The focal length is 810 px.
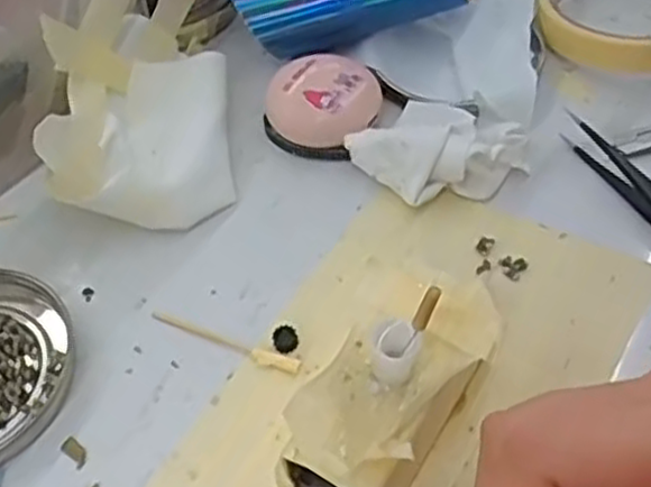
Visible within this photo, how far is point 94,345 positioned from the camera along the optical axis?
292mm

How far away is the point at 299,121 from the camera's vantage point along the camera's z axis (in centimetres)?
33.8

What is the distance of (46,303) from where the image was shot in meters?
0.30

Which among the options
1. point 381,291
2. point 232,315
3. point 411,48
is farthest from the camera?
point 411,48

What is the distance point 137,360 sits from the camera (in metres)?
0.29

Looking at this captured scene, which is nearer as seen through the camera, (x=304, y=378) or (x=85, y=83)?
(x=304, y=378)

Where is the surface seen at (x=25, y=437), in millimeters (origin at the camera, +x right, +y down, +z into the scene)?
(-98, 63, 270)

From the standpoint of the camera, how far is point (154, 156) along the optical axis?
1.058 feet

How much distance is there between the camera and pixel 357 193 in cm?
32.9

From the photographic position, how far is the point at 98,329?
0.30 metres

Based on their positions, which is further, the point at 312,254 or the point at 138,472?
the point at 312,254

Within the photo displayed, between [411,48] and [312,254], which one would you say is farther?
[411,48]

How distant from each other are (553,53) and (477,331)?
0.18 metres

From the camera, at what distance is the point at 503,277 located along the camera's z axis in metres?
0.30

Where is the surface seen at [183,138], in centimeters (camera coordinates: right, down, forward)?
(-5.9, -4.4, 33.8)

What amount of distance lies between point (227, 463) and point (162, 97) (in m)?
0.16

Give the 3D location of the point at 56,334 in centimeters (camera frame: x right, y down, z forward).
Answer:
(-9.6, 3.3, 29.4)

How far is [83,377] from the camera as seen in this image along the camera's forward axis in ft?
0.93

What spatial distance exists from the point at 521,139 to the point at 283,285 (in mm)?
113

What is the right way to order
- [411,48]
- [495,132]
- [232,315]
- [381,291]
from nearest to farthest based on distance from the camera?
[381,291]
[232,315]
[495,132]
[411,48]

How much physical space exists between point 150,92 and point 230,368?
130 mm

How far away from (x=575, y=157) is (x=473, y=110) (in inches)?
1.87

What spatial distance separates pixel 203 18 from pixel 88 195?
0.434 feet
